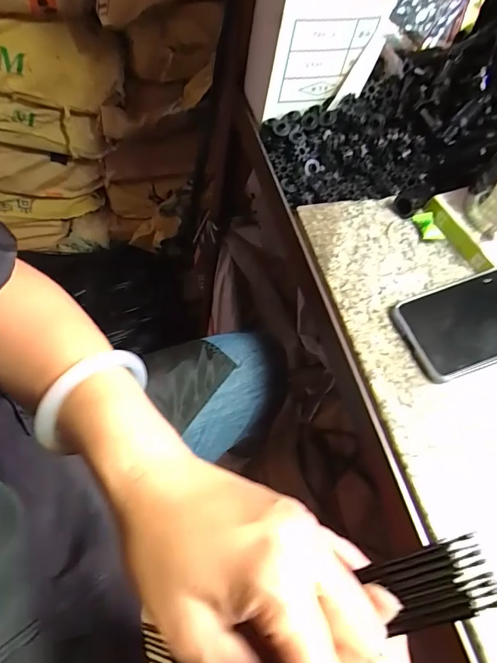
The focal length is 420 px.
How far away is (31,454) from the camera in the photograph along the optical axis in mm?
356

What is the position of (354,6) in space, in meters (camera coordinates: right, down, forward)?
(0.100, -0.310, 0.416)

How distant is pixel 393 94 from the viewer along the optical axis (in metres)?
0.49

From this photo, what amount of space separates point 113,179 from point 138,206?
0.414 feet

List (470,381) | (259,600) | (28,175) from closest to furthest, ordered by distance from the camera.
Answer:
(259,600)
(470,381)
(28,175)

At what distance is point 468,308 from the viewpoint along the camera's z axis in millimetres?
365

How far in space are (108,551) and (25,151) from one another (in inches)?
41.68

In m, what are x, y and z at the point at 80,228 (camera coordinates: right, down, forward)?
(-0.517, -0.315, 1.269)

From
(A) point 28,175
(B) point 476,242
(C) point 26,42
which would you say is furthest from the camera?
(A) point 28,175

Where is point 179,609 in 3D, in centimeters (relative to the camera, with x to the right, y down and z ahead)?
(-2.5, 10.1, 15.1)

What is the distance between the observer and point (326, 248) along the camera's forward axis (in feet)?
1.32

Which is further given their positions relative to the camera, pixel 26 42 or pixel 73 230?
pixel 73 230

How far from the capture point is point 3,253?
0.24m

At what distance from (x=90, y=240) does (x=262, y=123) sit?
91.9 centimetres

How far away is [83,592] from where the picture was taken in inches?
11.23

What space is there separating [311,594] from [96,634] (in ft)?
0.66

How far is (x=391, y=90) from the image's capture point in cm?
49.5

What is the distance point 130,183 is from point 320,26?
2.939 feet

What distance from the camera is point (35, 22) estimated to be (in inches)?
30.36

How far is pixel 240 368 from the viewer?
0.47 metres

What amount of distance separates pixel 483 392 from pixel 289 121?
13.44 inches

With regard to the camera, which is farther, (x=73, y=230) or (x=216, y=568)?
(x=73, y=230)

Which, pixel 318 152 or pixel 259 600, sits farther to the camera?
pixel 318 152
